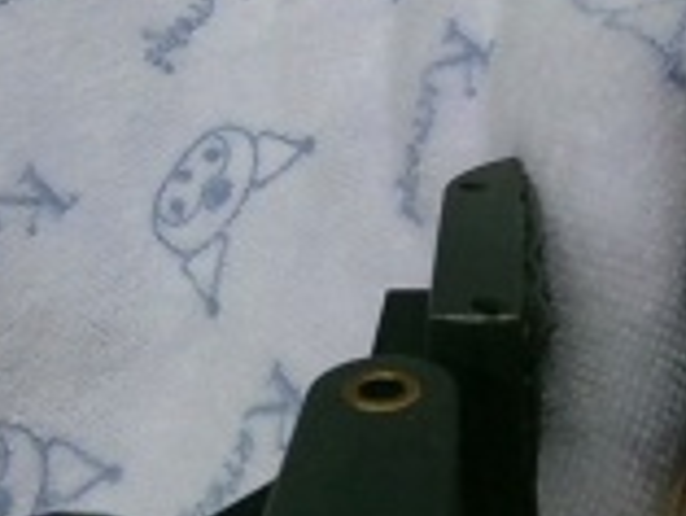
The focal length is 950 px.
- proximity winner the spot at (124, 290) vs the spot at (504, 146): the spot at (504, 146)
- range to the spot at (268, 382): 10.1 cm
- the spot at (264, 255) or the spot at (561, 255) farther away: the spot at (264, 255)
